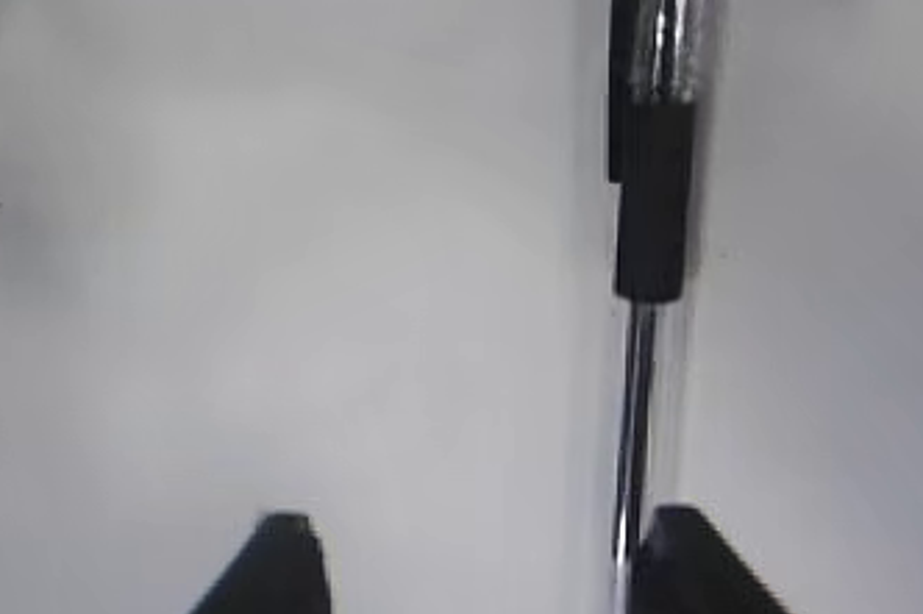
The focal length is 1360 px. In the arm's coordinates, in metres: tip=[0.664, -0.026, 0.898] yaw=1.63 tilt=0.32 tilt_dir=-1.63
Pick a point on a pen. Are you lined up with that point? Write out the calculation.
Pen: at (649, 245)
Where the gripper would land: (640, 222)
Gap right in the picture ≈ 0.001 m
Gap up in the picture ≈ -0.003 m
Picture right, in the arm's axes = (cos(yaw), sin(yaw)) = (cos(1.63), sin(1.63)) = (-0.059, 0.998)
Picture up, in the arm's axes = (-sin(yaw), cos(yaw)) = (-0.998, -0.059)
Move = gap right × picture right + gap up × picture up = 0.001 × (-0.059, 0.998) + (-0.003) × (-0.998, -0.059) = (0.003, 0.001) m
Target = tip + move = (0.664, -0.026) + (0.003, 0.001) = (0.667, -0.025) m
Length of the move = √(0.003² + 0.001²) = 0.003 m
Lined up (within 0.02 m)? 0.003 < 0.02, so yes
